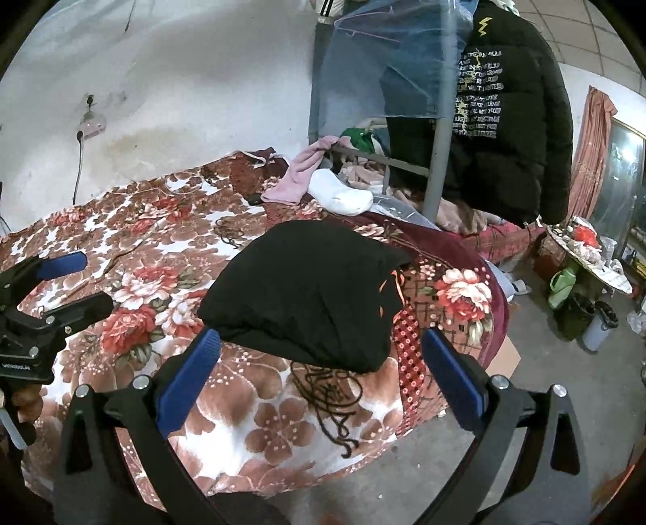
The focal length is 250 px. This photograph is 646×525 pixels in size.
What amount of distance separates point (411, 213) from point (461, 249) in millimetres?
278

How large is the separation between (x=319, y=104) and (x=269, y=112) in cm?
27.3

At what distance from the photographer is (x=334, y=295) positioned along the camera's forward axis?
1.031 feet

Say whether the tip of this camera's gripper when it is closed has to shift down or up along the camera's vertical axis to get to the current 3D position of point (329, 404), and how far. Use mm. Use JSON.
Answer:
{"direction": "down", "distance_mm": 142}

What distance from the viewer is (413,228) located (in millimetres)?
582

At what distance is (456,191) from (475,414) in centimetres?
78.7

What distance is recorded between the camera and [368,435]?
0.27 meters

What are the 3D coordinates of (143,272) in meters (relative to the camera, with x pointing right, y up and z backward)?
(-0.447, -0.026, -0.503)

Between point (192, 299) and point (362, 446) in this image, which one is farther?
point (192, 299)

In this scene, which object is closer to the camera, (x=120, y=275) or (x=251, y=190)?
(x=120, y=275)

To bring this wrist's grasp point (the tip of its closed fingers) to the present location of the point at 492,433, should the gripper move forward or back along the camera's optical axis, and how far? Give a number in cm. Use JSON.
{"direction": "back", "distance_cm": 8.5}

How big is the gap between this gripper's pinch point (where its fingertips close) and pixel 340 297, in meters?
0.18

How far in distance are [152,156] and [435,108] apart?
122.6cm

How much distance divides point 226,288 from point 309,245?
0.15 metres

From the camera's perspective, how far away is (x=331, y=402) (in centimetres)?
27.8

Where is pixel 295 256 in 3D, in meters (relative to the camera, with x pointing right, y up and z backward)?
(-0.042, 0.008, -0.385)

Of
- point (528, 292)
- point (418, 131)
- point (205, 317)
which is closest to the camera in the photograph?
point (205, 317)

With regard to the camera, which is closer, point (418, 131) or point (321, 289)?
point (321, 289)

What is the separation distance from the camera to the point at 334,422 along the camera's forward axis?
0.26 meters

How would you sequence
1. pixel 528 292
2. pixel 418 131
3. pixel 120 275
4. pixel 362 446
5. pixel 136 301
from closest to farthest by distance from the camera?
pixel 362 446 < pixel 136 301 < pixel 120 275 < pixel 418 131 < pixel 528 292

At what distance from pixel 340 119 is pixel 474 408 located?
1467 mm

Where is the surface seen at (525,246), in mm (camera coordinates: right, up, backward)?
(1369, 105, -1253)

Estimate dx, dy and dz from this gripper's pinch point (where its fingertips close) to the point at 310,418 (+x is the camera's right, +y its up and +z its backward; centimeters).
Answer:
(-1.5, -15.4, -13.1)

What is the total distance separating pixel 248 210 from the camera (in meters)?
0.88

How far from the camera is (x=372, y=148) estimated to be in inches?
40.16

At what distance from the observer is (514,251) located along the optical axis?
1156 mm

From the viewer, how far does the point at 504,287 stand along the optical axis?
0.49 m
